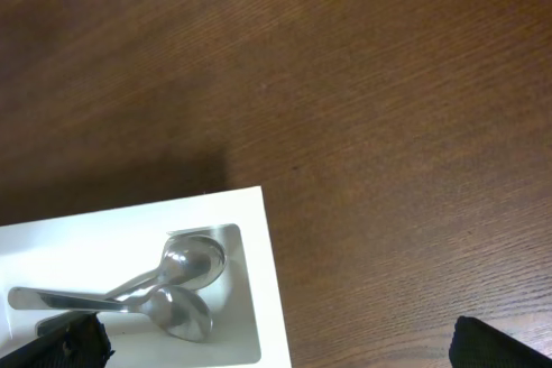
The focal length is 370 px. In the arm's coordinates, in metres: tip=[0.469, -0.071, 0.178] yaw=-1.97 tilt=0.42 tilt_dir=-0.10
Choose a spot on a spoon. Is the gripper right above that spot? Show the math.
Spoon: at (174, 307)
Spot straight below the gripper: (307, 240)
Gap right in the picture ~ -0.100 m
Gap up in the picture ~ -0.052 m
Picture right, in the arm's axes = (cos(yaw), sin(yaw)) = (cos(-1.97), sin(-1.97)) = (-0.389, -0.921)
Picture up, in the arm's axes = (-sin(yaw), cos(yaw)) = (0.921, -0.389)
Move = gap right * picture right + gap up * picture up = -0.100 * (-0.389, -0.921) + (-0.052) * (0.921, -0.389) = (-0.009, 0.112) m
Target = tip + move = (0.469, -0.071) + (-0.009, 0.112) = (0.460, 0.041) m
Length of the move = sqrt((-0.009)**2 + 0.112**2) = 0.112 m
Lined up (within 0.02 m)? 0.112 >= 0.02, so no
